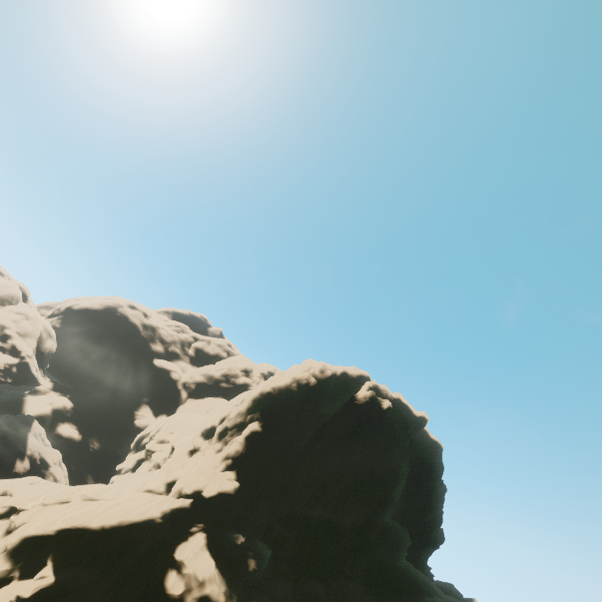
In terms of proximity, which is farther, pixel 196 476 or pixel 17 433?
pixel 17 433

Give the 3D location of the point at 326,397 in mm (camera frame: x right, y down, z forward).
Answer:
(3110, 11884, 38179)

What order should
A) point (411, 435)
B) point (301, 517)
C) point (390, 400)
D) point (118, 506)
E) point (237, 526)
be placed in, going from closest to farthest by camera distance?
point (118, 506) → point (237, 526) → point (301, 517) → point (390, 400) → point (411, 435)

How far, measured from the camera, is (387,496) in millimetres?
35665

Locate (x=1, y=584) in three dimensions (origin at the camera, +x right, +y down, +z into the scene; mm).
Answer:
(-19420, 18555, 20748)

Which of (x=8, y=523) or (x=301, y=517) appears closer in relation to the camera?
(x=8, y=523)

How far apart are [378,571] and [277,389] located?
72.5ft

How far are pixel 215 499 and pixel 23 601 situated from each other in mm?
13220

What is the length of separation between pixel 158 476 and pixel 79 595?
40.8ft

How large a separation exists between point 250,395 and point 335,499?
14622 mm

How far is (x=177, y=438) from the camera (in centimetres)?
4130

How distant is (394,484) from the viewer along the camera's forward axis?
36.9 meters

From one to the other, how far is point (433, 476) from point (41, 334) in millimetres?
85130

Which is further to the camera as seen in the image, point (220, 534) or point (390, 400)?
point (390, 400)

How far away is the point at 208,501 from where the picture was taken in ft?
95.0

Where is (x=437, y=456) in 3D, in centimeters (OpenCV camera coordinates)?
(1996, 2309, 4655)

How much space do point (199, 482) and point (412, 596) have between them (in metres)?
25.3

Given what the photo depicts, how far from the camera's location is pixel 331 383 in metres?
38.6

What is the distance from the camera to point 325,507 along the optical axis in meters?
35.1

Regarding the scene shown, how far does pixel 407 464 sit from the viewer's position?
1721 inches

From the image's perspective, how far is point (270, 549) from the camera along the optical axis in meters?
28.4

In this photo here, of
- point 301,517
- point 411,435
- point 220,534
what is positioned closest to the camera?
point 220,534

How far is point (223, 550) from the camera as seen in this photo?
26.1m
